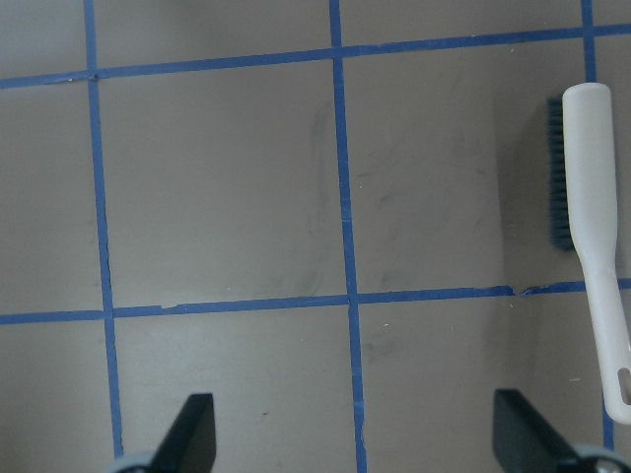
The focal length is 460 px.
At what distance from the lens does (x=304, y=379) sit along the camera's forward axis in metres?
0.452

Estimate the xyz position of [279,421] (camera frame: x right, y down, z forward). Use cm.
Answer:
(-4.2, 18.8, 45.5)

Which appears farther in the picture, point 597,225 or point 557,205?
point 557,205

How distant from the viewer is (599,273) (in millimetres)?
378

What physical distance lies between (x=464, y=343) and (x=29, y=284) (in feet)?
1.448

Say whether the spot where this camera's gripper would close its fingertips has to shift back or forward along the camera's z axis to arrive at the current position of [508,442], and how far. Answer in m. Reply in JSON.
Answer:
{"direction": "back", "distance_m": 0.026}

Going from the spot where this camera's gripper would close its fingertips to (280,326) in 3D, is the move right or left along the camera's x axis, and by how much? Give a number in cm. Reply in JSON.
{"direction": "left", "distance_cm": 5.1}

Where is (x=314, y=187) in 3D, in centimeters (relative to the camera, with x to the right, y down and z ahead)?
(-0.7, -4.5, 44.5)

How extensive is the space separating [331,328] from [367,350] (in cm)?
4.1

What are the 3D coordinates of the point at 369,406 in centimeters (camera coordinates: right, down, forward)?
(4.7, 17.1, 45.0)

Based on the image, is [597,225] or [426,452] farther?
[426,452]

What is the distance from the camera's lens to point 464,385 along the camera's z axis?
44.5 centimetres

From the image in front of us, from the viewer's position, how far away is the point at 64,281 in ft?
1.512

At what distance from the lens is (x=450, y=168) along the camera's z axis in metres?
0.438

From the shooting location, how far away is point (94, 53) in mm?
452

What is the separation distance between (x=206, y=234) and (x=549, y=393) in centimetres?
37.0

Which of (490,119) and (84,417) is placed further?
(84,417)

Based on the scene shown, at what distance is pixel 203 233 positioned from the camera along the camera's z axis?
1.484ft

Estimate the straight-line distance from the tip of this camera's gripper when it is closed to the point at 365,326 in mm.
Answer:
291

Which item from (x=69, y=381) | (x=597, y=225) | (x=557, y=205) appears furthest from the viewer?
(x=69, y=381)

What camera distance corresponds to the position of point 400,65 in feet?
1.432

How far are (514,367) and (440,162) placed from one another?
212 mm

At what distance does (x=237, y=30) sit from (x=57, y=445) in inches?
18.12

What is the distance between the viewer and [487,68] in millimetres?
432

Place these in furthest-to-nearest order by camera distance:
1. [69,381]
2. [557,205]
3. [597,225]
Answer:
1. [69,381]
2. [557,205]
3. [597,225]

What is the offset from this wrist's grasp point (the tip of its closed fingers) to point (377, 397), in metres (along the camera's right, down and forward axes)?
(0.044, 0.102, 0.290)

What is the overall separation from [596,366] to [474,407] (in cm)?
12.4
